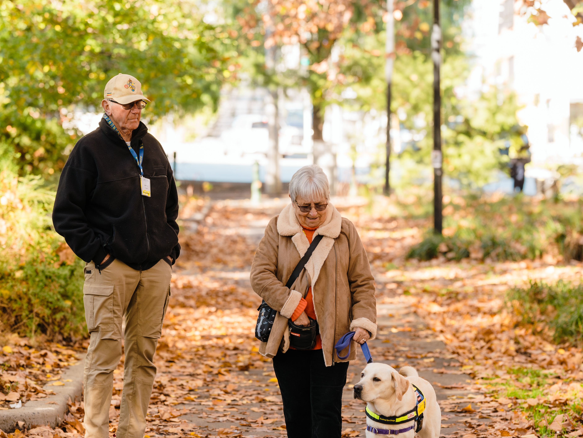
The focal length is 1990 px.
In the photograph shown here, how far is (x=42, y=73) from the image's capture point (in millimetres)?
30297

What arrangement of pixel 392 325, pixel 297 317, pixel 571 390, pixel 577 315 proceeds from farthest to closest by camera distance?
pixel 392 325 → pixel 577 315 → pixel 571 390 → pixel 297 317

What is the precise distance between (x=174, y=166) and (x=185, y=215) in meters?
17.2

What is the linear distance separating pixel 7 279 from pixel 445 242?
17680 mm

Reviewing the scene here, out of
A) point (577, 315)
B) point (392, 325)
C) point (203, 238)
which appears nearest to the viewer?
point (577, 315)

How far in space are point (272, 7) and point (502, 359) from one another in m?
32.7

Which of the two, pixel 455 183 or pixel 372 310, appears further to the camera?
pixel 455 183

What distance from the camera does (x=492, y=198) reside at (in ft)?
163

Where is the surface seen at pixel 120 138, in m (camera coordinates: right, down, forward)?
(-1.03, -0.49, 12.07)

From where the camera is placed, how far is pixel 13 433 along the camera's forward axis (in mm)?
13596

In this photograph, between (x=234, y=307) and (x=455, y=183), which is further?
(x=455, y=183)

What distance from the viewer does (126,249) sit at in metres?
11.8

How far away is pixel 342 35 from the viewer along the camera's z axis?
217ft

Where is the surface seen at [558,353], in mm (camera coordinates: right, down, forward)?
(2638, 1326, 19618)

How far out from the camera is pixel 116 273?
11.9 meters

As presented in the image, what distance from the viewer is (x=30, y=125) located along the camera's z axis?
3087 cm

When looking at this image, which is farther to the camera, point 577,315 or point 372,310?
point 577,315

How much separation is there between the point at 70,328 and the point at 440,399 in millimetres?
4392

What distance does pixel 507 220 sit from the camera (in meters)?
39.9

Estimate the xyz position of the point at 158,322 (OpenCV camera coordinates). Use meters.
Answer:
(-0.84, 0.65, 12.51)

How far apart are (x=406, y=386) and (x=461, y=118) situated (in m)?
44.6

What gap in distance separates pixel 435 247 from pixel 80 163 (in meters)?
24.5

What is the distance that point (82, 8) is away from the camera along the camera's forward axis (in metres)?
32.0
